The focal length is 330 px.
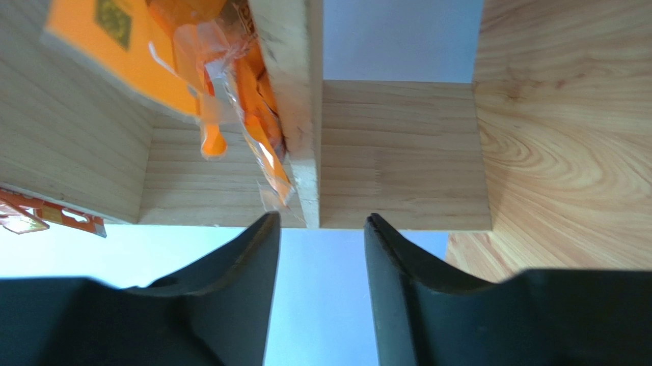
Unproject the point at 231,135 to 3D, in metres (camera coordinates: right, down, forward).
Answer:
(-0.113, -0.058, 0.412)

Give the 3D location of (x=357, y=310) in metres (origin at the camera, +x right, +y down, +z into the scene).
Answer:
(0.069, 0.251, 0.638)

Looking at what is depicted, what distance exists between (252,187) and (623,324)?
0.38 m

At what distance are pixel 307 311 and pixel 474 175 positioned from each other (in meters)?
0.42

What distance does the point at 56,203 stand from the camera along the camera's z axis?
0.906 feet

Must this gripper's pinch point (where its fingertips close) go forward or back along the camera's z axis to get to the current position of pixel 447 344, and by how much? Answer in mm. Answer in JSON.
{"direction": "back", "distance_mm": 93}

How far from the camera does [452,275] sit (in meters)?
0.08

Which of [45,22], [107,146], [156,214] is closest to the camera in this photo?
[45,22]

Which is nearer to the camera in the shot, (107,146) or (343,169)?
(107,146)

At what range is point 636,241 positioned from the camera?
20.3cm

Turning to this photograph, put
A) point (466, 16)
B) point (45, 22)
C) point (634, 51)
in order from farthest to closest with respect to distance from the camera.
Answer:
point (466, 16) → point (45, 22) → point (634, 51)

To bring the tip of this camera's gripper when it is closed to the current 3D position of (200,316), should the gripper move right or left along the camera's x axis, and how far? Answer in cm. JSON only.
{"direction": "left", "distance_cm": 2.1}

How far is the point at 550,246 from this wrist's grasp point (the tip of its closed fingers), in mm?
239

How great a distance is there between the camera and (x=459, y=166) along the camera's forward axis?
15.74 inches

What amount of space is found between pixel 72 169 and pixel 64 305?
1.029 feet

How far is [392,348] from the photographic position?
9.0cm

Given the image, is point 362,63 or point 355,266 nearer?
point 362,63

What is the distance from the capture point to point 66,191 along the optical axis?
0.904ft

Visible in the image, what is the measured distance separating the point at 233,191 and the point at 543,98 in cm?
33.1

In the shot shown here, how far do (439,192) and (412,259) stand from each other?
0.32 meters

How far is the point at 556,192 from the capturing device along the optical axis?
273mm

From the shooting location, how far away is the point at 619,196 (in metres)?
0.21

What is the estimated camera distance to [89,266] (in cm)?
61.6

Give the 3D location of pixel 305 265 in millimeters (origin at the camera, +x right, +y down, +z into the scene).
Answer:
(-29, 154, 606)

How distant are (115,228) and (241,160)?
0.35 meters

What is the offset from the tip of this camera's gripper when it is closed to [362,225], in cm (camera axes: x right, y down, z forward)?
(4.7, 3.3, 23.0)

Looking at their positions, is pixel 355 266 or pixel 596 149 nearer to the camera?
pixel 596 149
